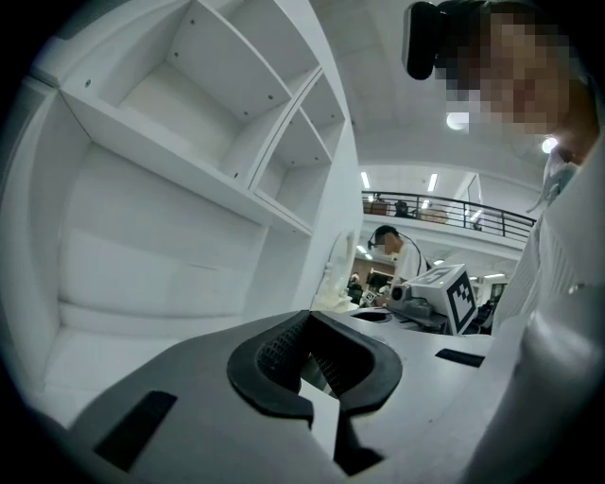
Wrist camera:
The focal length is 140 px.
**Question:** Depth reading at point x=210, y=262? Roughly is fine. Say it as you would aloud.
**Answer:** Forty-six centimetres.

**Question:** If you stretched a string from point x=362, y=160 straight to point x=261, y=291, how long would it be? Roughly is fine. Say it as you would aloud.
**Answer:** Four hundred eighty centimetres.

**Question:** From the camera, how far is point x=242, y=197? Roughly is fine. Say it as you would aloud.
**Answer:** Twenty-nine centimetres.

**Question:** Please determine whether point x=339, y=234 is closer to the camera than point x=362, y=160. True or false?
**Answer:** True.

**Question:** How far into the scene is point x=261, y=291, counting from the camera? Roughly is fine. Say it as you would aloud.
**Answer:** Fifty-eight centimetres.

